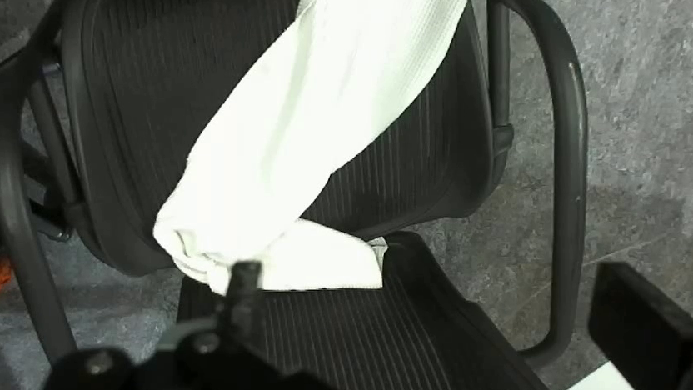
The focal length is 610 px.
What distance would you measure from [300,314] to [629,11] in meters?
0.925

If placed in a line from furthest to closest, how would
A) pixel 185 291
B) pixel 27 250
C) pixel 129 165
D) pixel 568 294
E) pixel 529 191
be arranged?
1. pixel 529 191
2. pixel 185 291
3. pixel 129 165
4. pixel 568 294
5. pixel 27 250

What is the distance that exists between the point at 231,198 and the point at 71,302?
746 millimetres

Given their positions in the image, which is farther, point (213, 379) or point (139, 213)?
point (139, 213)

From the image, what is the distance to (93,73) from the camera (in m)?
0.698

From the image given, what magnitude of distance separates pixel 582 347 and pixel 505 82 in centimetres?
115.8

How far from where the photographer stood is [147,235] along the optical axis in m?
0.803

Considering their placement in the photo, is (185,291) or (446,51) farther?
(185,291)

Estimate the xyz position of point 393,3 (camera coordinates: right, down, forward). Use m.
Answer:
(0.054, -0.224, 0.725)

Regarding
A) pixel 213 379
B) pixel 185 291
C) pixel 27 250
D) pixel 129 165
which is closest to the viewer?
pixel 213 379

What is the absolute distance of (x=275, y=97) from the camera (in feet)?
2.445

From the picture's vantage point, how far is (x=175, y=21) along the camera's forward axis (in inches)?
28.11

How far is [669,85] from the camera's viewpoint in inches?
52.29

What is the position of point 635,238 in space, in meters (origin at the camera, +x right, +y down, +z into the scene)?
(0.667, 0.102, 1.463)

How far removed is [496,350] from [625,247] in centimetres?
93.0

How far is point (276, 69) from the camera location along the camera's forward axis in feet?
2.396

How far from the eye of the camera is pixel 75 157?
0.704 m

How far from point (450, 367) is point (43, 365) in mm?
1096

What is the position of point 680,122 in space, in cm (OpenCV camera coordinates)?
(71.5, -15.4, 136.8)

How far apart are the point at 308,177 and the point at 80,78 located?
29.6cm

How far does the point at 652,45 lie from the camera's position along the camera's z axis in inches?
50.70

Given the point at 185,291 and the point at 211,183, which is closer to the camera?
the point at 211,183

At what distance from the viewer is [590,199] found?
140.2 centimetres
